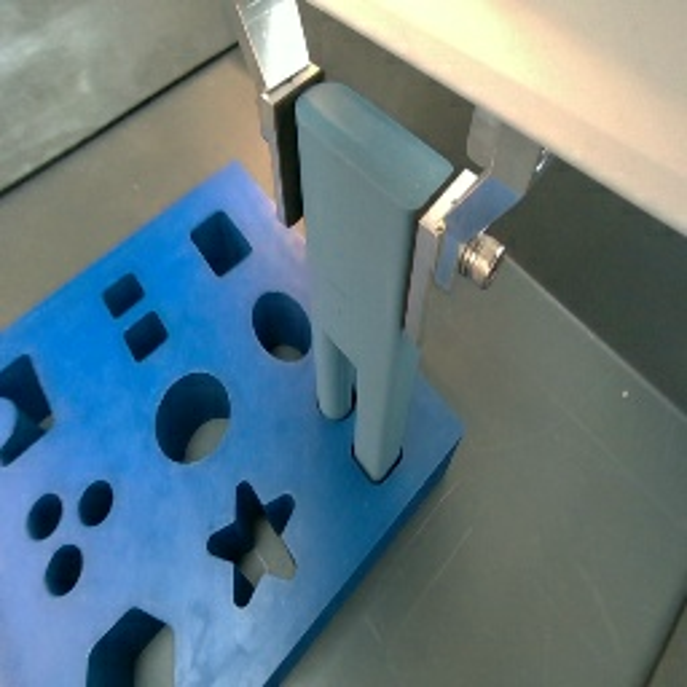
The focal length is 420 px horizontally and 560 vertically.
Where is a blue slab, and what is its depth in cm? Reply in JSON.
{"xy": [108, 540], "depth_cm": 21.2}
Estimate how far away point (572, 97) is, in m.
0.07
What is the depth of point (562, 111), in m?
0.07
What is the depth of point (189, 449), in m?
0.28
